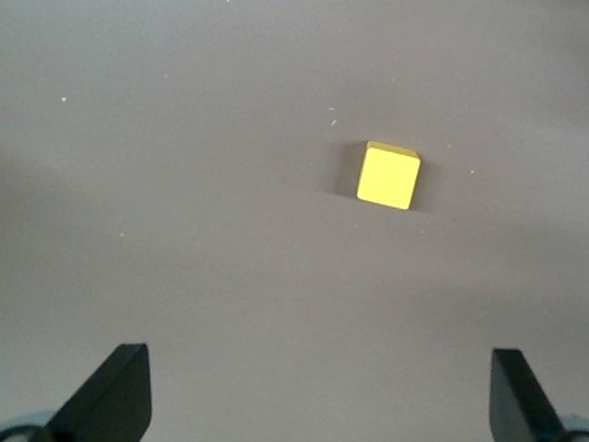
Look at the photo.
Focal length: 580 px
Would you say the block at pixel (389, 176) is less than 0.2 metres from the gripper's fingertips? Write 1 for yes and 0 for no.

0

